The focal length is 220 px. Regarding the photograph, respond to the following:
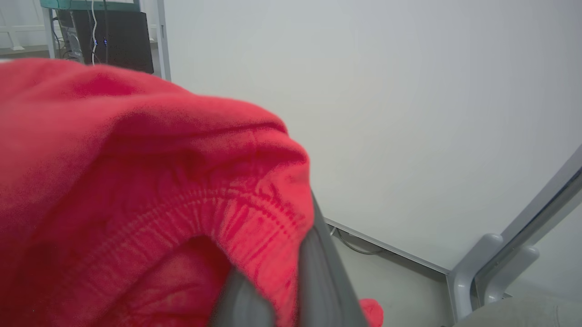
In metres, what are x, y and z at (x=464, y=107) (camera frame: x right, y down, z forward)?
(0.327, -0.104, 0.405)

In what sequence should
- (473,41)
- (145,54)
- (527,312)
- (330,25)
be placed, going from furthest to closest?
(145,54)
(330,25)
(473,41)
(527,312)

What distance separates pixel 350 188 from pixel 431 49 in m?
0.35

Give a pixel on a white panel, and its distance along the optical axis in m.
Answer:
(409, 114), 0.451 m

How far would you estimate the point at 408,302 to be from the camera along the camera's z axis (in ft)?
1.87

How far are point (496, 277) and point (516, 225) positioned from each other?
15.9 cm

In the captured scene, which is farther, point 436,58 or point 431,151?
point 431,151

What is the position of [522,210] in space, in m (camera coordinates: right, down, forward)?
(0.484, 0.100, 0.437)

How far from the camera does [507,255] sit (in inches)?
19.38

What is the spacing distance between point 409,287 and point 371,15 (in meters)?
0.68

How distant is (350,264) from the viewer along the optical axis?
64.0cm

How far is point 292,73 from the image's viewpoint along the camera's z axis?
51.7cm

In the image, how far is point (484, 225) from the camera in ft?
1.59

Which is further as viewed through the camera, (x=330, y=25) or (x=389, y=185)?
(x=389, y=185)

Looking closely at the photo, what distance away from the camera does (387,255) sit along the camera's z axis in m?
0.69

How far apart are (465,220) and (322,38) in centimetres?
51.9

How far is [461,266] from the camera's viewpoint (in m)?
0.55

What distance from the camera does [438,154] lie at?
46.1 cm
